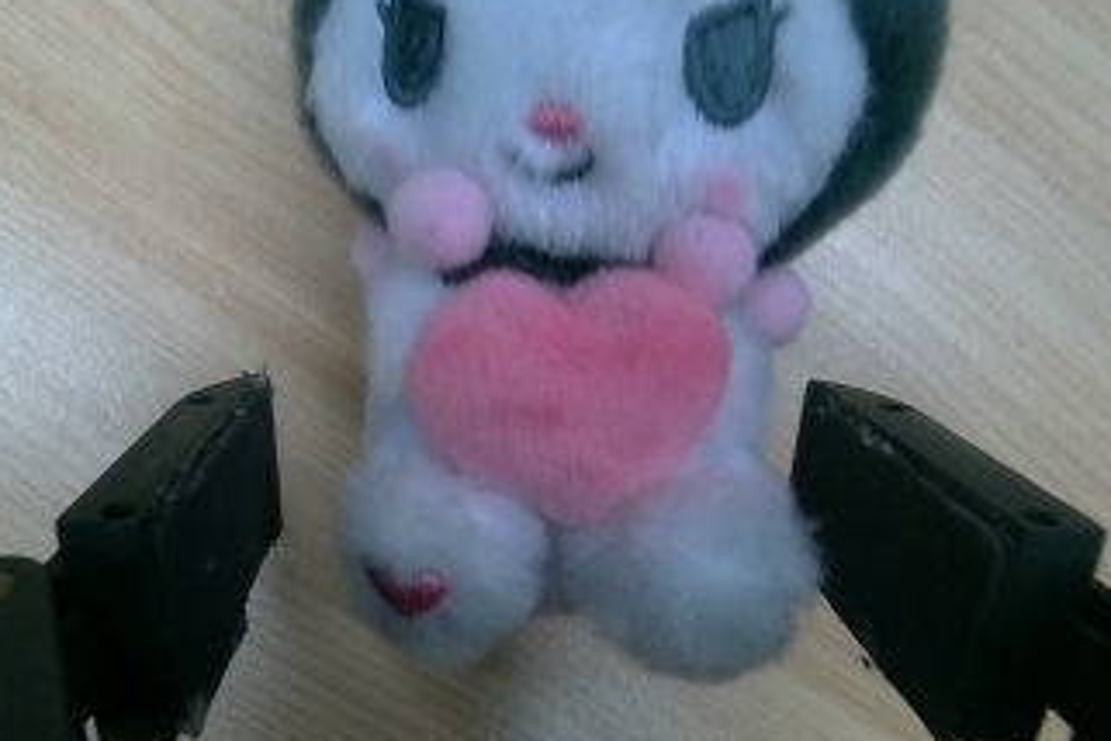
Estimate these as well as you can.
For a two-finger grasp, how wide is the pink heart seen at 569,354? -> Best guess: 2.7 centimeters.
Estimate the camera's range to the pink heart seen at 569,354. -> It's about 6.9 centimeters away.
